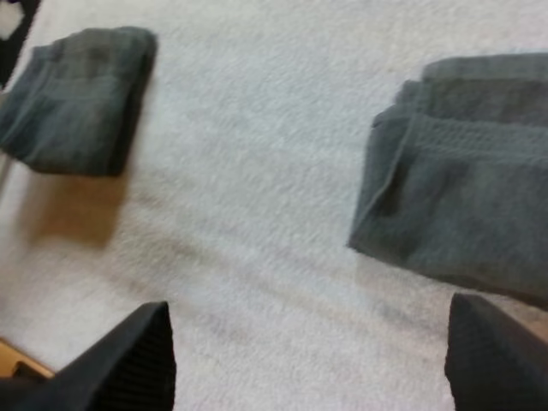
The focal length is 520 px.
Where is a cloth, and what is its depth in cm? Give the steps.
Location: (69, 115)
Endpoints: (53, 172), (91, 29)
Apparent size = √((91 - 53)² + (172 - 29)²) = 148 px
True size ≈ 14.8 cm
Distance = focal length × true size / apparent size = 520 × 14.8 / 148 = 52.0 cm
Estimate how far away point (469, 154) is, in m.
0.388
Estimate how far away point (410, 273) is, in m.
0.389
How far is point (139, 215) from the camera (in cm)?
53.0
